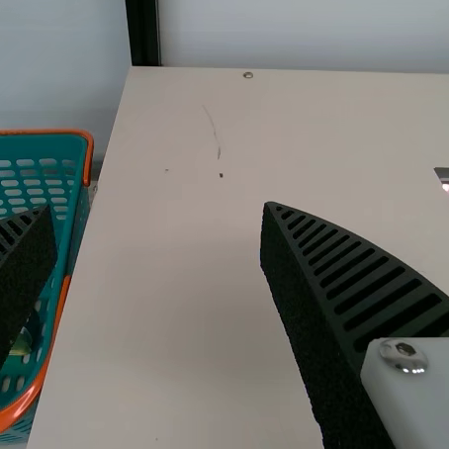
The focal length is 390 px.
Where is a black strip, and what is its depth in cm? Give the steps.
Position in the image: (143, 38)
Edge pixels: (127, 22), (157, 21)
Apparent span = √((157 − 127)² + (22 − 21)²) = 30 px
True span ≈ 4.0 cm
Depth = focal length × true span ÷ apparent span = 390 × 4.0 ÷ 30 = 52.0 cm
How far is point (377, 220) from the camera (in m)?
0.369
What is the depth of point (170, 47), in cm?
58.7
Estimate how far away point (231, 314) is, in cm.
30.6
